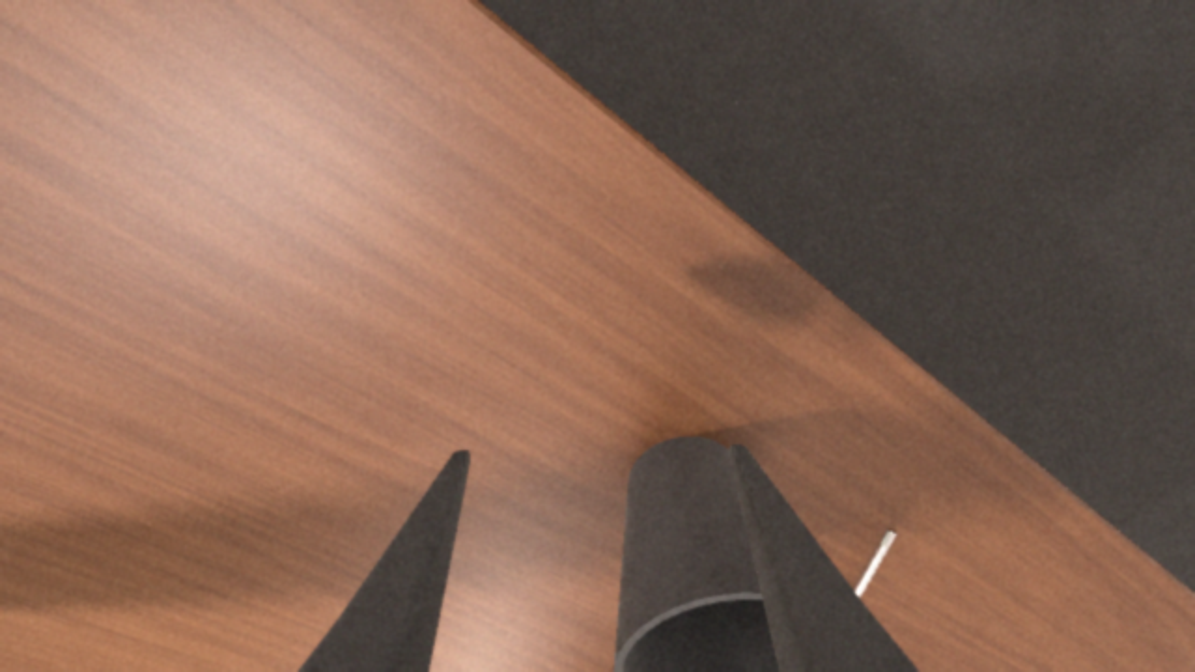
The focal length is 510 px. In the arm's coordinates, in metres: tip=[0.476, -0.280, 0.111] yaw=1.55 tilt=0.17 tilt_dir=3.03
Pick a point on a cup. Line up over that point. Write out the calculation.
Cup: at (688, 568)
Going straight down, the gripper lands at: (592, 288)
Error right in the image ≈ 0.031 m
Error up in the image ≈ -0.072 m
Image right, in the arm's axes = (cos(yaw), sin(yaw)) = (cos(1.55), sin(1.55)) = (0.021, 1.000)
Image up, in the arm's axes = (-sin(yaw), cos(yaw)) = (-1.000, 0.021)
Move = error right × image right + error up × image up = 0.031 × (0.021, 1.000) + (-0.072) × (-1.000, 0.021) = (0.073, 0.029) m
Goal = tip + move = (0.476, -0.280) + (0.073, 0.029) = (0.549, -0.251) m
Distance to move = √(0.073² + 0.029²) = 0.079 m
Lined up already (within 0.02 m)? 0.079 ≥ 0.02, so no
